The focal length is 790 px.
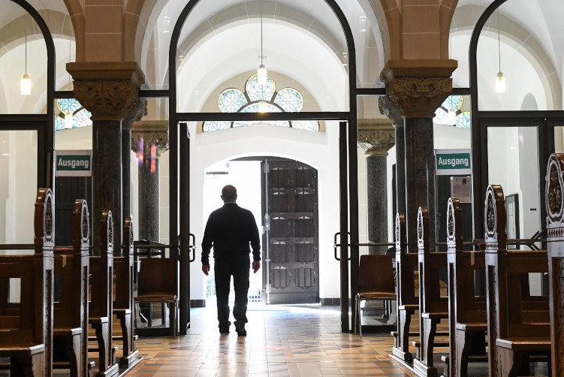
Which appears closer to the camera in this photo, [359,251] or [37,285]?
[37,285]

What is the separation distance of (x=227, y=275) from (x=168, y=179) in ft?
3.81

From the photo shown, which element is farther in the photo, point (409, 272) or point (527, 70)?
point (527, 70)

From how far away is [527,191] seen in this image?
8.23 m

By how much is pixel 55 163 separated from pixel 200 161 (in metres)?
6.25

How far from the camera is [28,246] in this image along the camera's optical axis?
771 cm

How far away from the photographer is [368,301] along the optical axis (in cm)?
813

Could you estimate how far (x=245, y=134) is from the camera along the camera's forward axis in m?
14.3

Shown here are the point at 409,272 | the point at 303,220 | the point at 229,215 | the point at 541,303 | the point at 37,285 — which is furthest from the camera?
the point at 303,220

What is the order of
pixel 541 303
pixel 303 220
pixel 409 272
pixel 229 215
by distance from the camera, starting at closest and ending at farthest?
pixel 541 303, pixel 409 272, pixel 229 215, pixel 303 220

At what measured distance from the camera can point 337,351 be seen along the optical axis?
6665 millimetres

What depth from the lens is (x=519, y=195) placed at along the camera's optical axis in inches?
326

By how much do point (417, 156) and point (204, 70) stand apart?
6832 millimetres

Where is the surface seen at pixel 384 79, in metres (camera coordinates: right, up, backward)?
(1.02, 1.08, -7.86)

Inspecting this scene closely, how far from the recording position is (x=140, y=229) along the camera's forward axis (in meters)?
8.32

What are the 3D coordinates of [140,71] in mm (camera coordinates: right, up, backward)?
(-1397, 1155, -7777)

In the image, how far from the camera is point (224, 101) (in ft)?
49.6

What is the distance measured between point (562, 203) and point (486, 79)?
5714 millimetres

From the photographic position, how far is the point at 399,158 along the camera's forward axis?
8.73 m

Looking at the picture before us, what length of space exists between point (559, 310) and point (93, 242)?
5486 mm

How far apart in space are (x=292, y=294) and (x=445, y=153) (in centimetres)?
669

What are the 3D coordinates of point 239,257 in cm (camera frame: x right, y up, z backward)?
(-42, -69, -784)

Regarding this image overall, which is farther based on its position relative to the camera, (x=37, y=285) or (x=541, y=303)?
(x=541, y=303)
